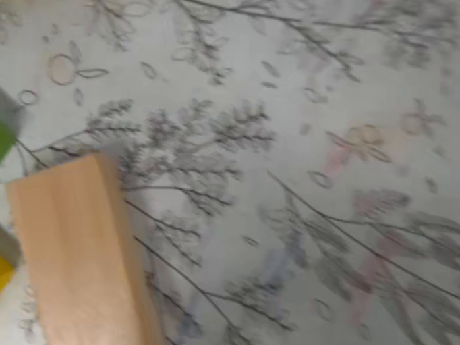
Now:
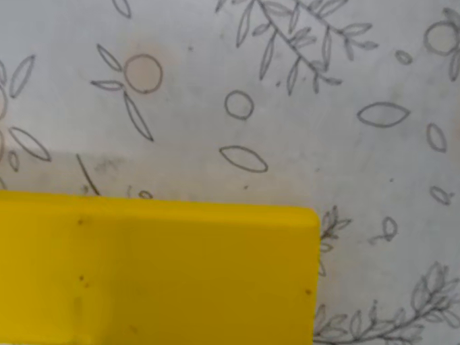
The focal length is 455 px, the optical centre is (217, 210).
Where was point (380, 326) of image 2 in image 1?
out of view
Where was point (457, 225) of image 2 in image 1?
out of view
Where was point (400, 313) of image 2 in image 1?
out of view
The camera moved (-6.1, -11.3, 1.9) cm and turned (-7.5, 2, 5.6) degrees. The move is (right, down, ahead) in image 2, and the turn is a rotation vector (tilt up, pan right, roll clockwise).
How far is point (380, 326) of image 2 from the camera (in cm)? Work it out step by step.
Match in image 1: out of view, so can't triangulate
Depth ≈ 11.0 cm
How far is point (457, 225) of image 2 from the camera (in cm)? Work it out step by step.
Match in image 1: out of view, so can't triangulate
Depth ≈ 10.5 cm
